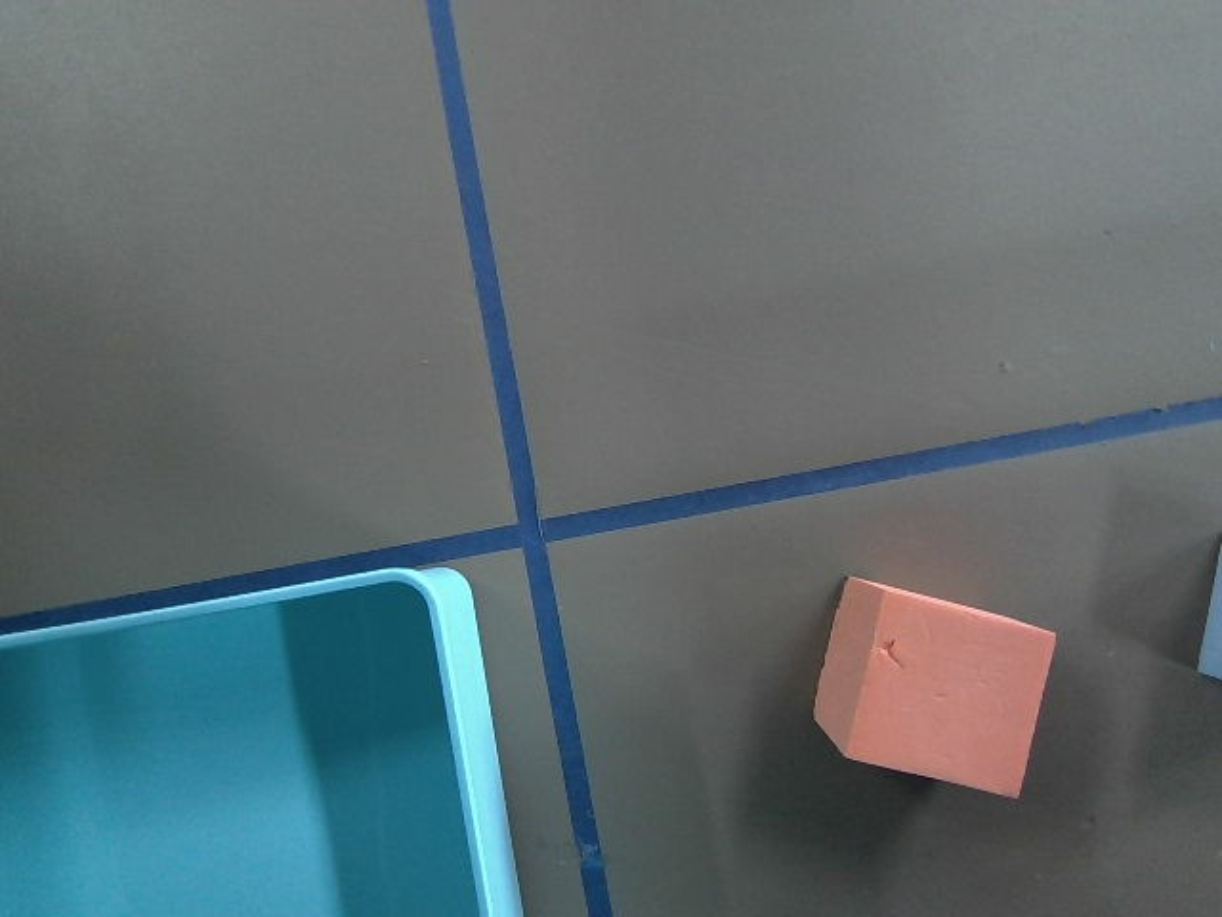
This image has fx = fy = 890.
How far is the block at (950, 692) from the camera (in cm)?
32.1
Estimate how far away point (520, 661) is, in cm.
37.0
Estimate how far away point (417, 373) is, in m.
0.372
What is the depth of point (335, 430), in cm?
37.2
